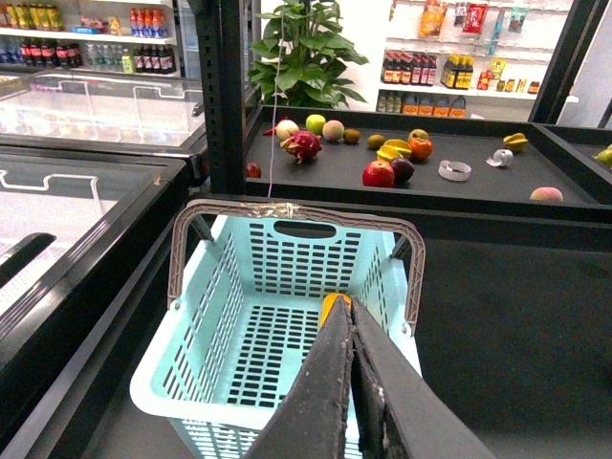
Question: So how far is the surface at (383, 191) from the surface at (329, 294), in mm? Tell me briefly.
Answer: distance from the surface at (383, 191) to the surface at (329, 294) is roughly 428 mm

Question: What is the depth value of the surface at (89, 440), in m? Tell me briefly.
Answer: The range from the camera to the surface at (89, 440) is 0.500 m.

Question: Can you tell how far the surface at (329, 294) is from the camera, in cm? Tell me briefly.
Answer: The surface at (329, 294) is at a depth of 73.7 cm.

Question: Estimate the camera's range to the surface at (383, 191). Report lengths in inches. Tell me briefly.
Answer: The surface at (383, 191) has a depth from the camera of 41.5 in.

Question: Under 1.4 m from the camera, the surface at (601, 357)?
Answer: yep

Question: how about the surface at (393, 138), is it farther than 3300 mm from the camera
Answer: nope

